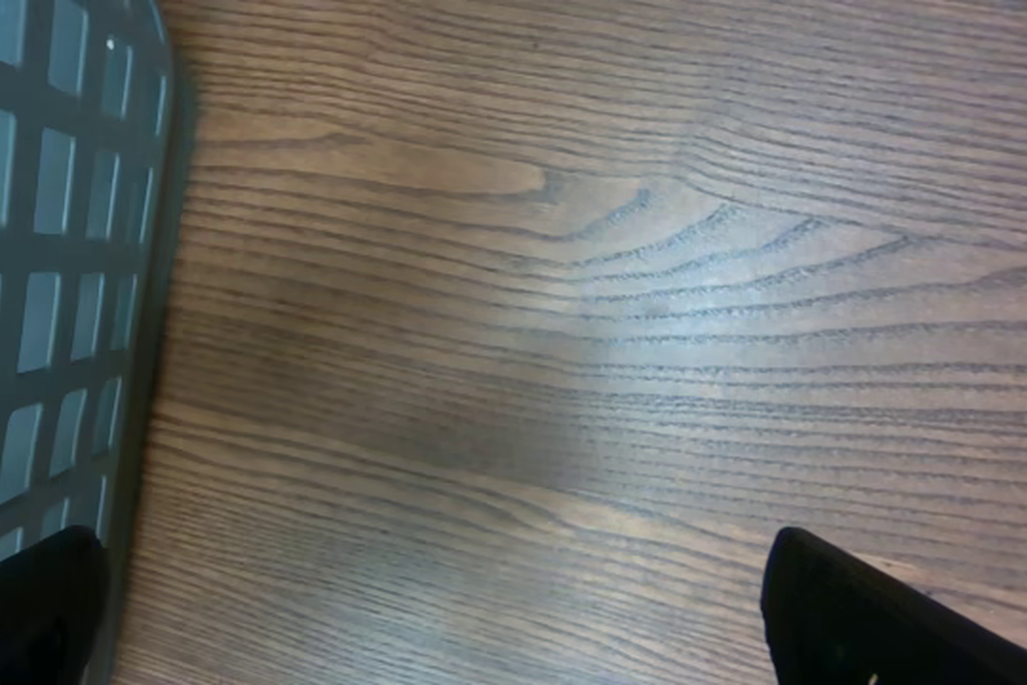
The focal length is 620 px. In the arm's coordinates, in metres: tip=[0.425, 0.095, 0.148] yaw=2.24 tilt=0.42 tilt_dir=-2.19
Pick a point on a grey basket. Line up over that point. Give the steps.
Grey basket: at (0, 122)
Going straight down, the gripper lands at: (472, 408)
Offset right in the picture: about -0.101 m
Offset up in the picture: about 0.080 m
Picture right, in the arm's axes = (cos(yaw), sin(yaw)) = (cos(2.24), sin(2.24)) = (-0.620, 0.784)
Picture up, in the arm's axes = (-sin(yaw), cos(yaw)) = (-0.784, -0.620)
Move = offset right * picture right + offset up * picture up = -0.101 * (-0.620, 0.784) + 0.080 * (-0.784, -0.620) = (0.000, -0.129) m
New position = tip + move = (0.425, 0.095) + (0.000, -0.129) = (0.425, -0.034) m
Distance to move = sqrt(0.000^2 + (-0.129)^2) = 0.129 m
Lined up before the move (within 0.02 m)? 0.129 >= 0.02, so no
